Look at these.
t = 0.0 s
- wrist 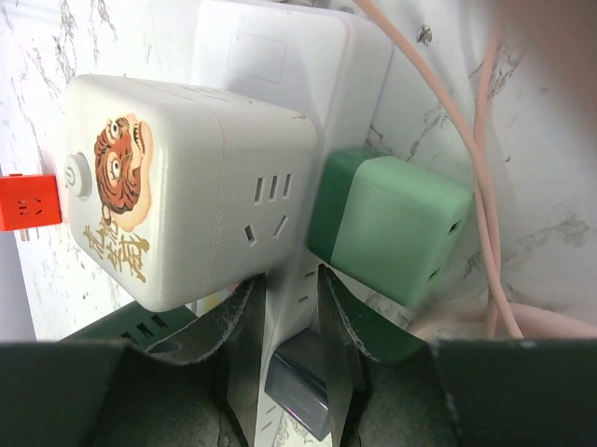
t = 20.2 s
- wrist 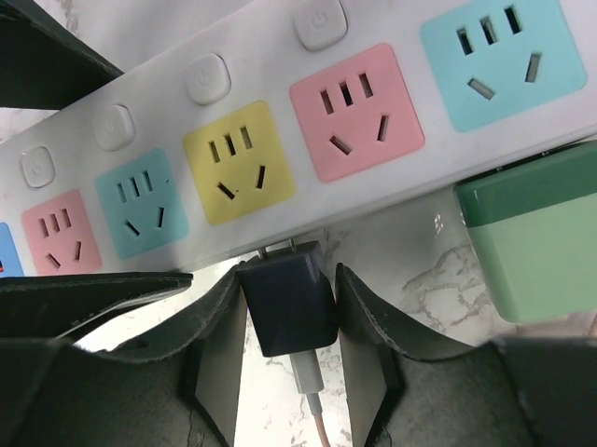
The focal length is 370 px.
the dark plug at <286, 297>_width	1.1 inches.
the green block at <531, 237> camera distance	4.0 inches.
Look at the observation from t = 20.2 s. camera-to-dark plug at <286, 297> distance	4.9 inches.
